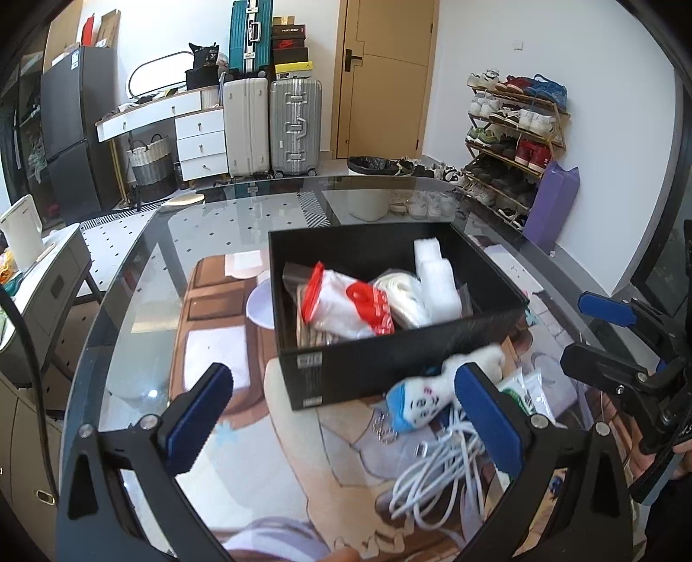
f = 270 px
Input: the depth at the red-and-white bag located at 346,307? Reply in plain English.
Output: It's roughly 16.7 cm from the lens.
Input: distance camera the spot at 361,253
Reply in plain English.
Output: The spot at 361,253 sits about 24.1 cm away.
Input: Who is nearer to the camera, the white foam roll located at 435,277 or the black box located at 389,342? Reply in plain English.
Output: The black box is closer to the camera.
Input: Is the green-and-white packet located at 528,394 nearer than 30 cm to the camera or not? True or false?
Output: true
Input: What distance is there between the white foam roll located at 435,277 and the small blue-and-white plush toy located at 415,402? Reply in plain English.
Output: My estimate is 9.5 cm.
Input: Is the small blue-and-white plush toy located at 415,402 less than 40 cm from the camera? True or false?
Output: true
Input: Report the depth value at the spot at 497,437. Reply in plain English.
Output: It's 7.0 cm away.
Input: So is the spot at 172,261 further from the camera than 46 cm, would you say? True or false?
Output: false
